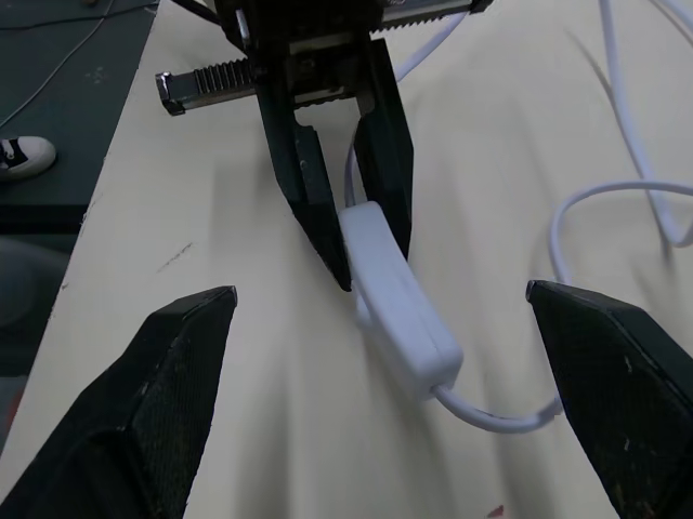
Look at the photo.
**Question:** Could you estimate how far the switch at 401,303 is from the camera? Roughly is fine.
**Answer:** 11 centimeters

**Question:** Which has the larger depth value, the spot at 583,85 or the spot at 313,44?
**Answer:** the spot at 583,85

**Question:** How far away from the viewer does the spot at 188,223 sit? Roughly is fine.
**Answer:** 20 centimeters

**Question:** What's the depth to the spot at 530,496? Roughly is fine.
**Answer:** 15 centimeters

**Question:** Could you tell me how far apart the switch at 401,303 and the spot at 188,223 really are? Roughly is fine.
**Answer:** 13 centimeters

